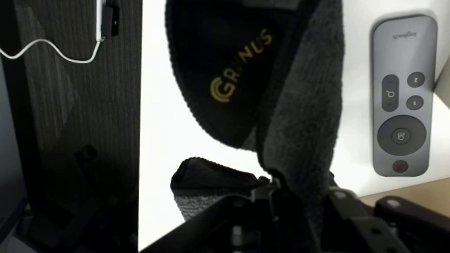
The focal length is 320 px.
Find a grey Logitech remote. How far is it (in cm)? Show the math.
Location: (404, 96)
Endpoints: (397, 176), (404, 16)
Apparent size = √((404 - 397)² + (176 - 16)²) = 160 px
Real size ≈ 14.3 cm
Distance from the camera = focal length · real size / apparent size = 320 · 14.3 / 160 = 28.6 cm
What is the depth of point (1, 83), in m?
1.37
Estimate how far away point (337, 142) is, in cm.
31.9
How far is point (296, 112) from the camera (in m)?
0.12
